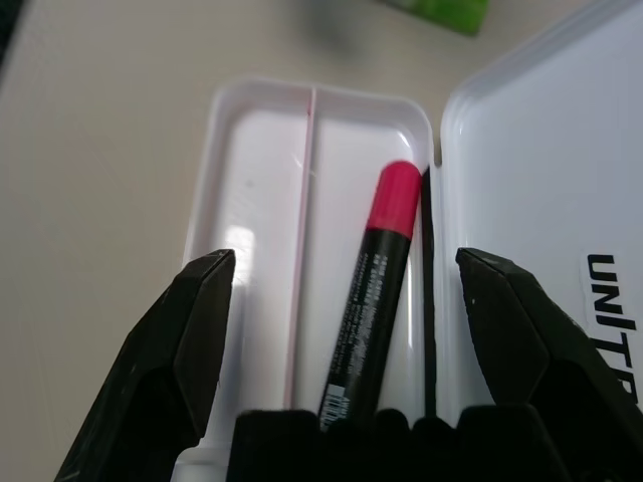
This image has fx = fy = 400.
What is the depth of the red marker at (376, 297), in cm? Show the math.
Real size ≈ 1.7 cm
Endpoints: (349, 291), (397, 303)
Apparent size = √((397 - 349)² + (303 - 291)²) = 49 px
Distance from the camera = focal length · real size / apparent size = 400 · 1.7 / 49 = 13.9 cm
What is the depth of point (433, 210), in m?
0.158
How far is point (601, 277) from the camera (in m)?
0.106
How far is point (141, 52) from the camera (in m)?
0.174
